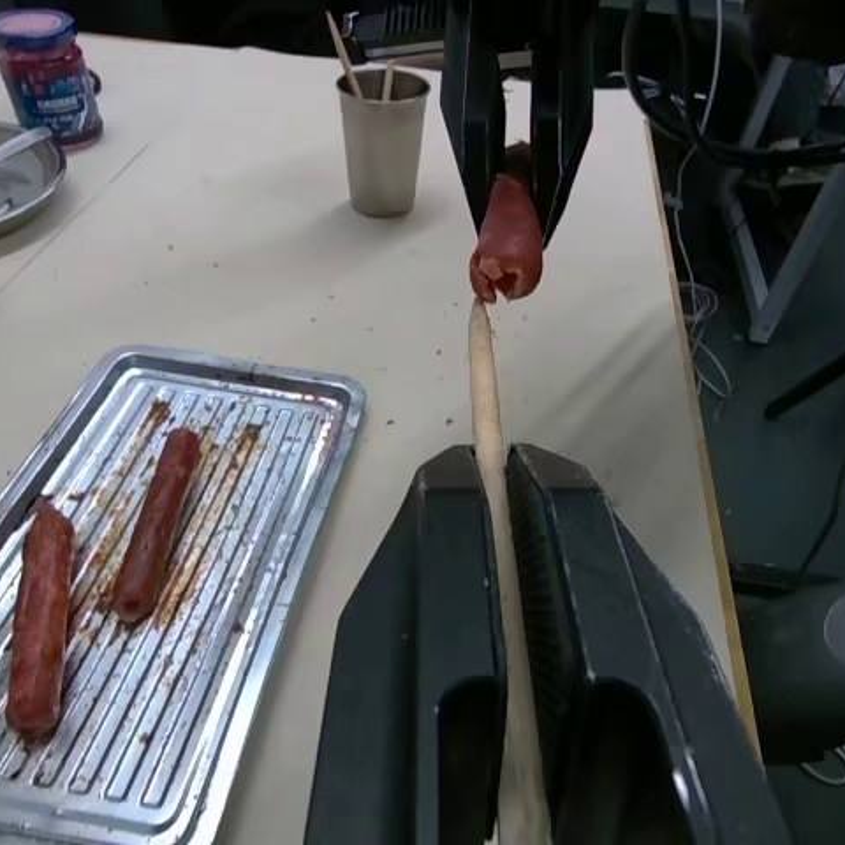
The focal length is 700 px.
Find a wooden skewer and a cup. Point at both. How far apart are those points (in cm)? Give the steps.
Wooden skewer: pixel (523, 814), depth: about 6.5 cm
Cup: pixel (382, 132), depth: about 45.5 cm
Gap across the image: about 23.3 cm
Depth gap = 45.5 - 6.5 = 39.0 cm
Distance = sqrt(gap across the image^2 + depth gap^2) = sqrt(23.3^2 + 39.0^2) = 45.4 cm
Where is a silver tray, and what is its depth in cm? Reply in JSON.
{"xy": [136, 766], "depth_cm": 22.1}
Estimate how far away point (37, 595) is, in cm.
25.1
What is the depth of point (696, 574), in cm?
29.9
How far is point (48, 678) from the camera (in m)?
0.231
